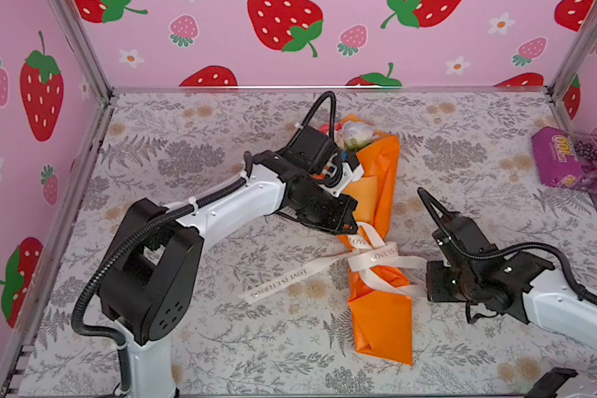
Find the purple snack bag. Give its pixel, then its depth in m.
(575, 161), 1.021 m
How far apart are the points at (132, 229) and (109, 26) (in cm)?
74.9
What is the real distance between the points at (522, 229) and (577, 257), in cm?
11.2
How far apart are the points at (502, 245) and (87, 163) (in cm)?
95.4
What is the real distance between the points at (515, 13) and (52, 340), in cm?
117.5
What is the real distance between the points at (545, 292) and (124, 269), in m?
0.488
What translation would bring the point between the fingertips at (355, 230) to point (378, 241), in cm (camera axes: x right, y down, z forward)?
4.3, 2.0, -0.2
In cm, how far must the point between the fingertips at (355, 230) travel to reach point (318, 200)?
13.9
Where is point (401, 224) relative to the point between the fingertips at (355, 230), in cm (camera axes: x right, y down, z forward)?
10.8, 1.0, 11.1
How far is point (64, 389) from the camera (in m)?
0.797
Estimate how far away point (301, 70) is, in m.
1.232
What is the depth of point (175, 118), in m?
1.182
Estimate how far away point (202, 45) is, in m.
1.174
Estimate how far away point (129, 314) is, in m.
0.495
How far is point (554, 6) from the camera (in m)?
1.089
